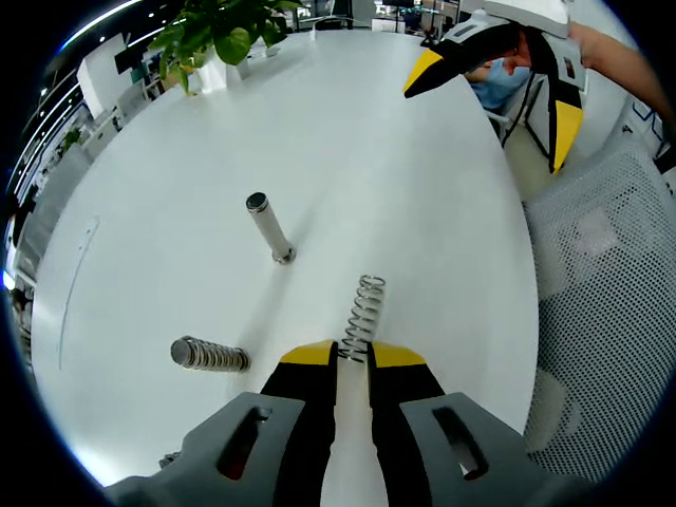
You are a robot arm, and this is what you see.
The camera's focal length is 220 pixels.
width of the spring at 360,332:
1.6 centimeters
